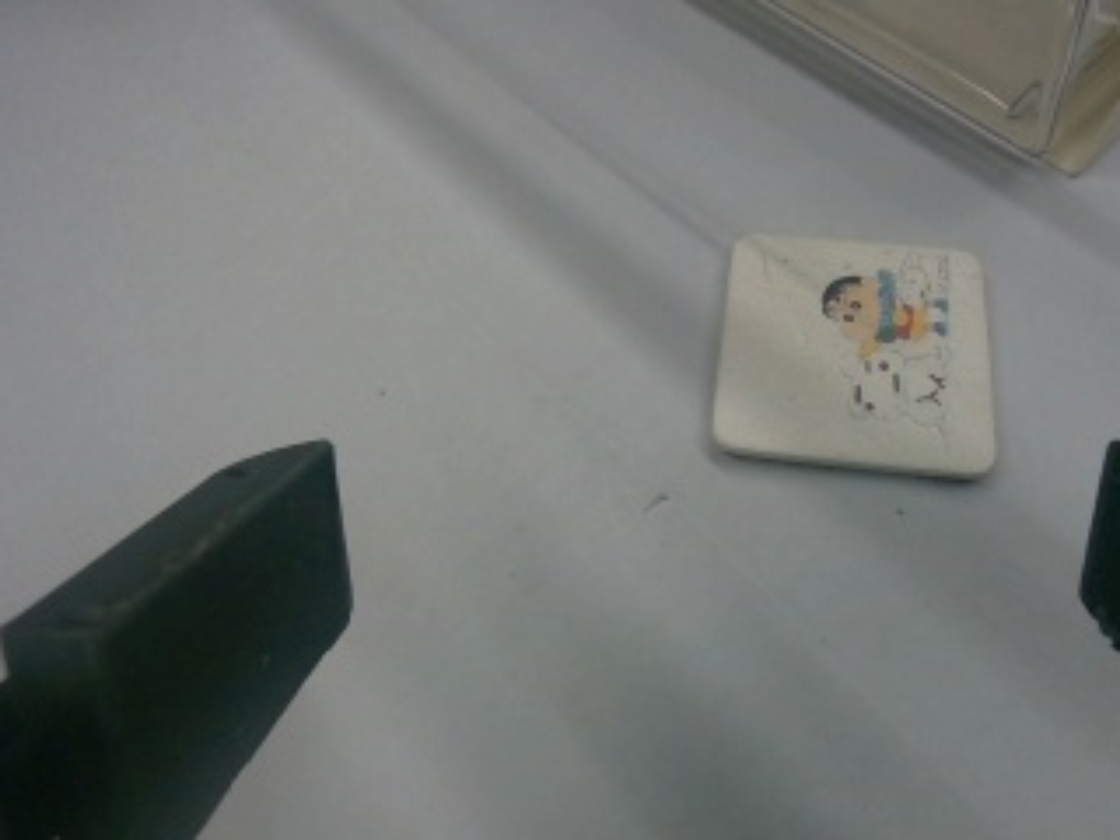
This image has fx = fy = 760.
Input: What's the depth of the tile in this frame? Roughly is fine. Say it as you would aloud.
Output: seven inches
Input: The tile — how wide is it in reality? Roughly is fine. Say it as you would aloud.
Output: two inches
